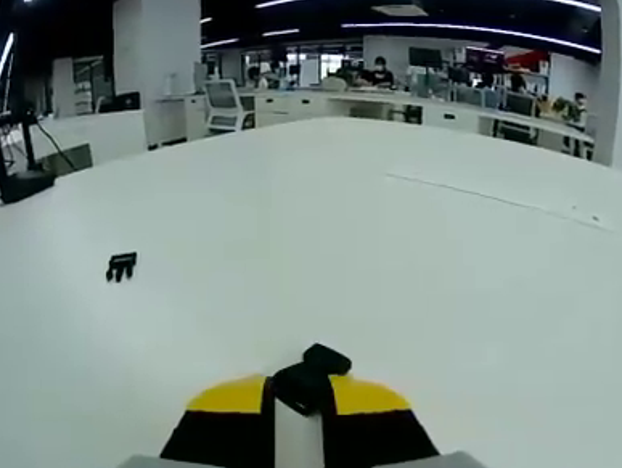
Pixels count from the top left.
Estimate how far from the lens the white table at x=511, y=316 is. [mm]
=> 163
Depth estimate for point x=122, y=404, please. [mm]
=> 113
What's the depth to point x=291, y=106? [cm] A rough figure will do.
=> 289
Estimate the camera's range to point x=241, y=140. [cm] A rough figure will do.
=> 64
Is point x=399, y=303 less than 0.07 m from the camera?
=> Nope.
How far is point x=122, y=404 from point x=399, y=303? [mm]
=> 147
